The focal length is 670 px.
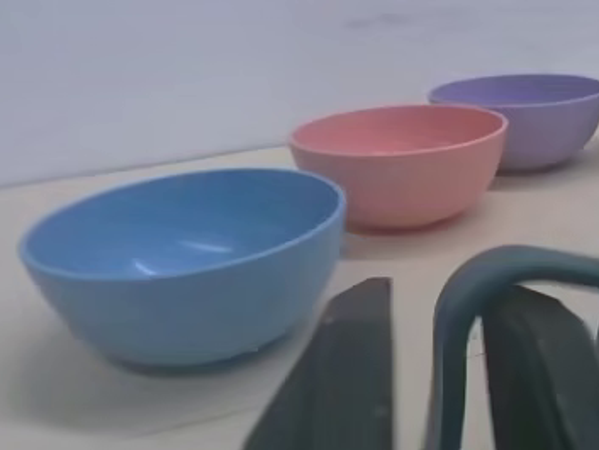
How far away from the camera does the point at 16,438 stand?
0.840 feet

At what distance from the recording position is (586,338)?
7.0 cm

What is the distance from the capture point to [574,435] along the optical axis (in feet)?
0.193

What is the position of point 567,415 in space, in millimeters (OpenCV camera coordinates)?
(26, 18, 61)

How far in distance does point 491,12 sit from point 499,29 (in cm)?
1.8

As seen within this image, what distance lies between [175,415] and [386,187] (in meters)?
0.172

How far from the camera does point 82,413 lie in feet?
0.868

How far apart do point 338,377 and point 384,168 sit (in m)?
0.301

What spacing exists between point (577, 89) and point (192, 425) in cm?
43.8

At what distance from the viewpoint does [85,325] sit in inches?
10.51

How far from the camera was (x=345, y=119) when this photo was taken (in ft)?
1.603

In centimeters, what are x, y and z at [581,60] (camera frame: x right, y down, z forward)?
(28.7, -16.9, 65.9)

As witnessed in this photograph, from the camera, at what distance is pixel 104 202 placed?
33.7 cm

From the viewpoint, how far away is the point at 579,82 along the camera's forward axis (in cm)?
53.9

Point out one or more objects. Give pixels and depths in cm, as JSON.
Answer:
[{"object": "thin curved mug handle", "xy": [448, 362], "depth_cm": 9.2}]
